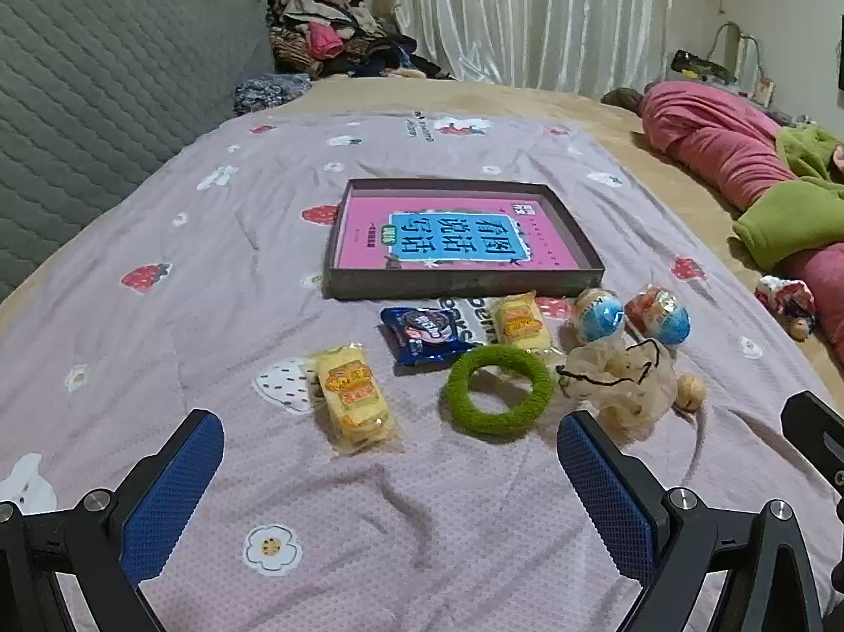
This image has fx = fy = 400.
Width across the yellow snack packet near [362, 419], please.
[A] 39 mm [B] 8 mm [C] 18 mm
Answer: [A]
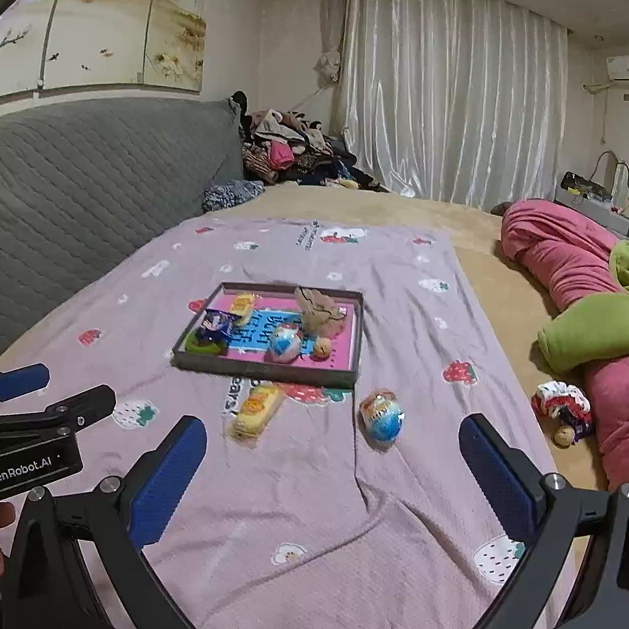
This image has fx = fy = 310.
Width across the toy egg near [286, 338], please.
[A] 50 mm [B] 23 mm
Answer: [A]
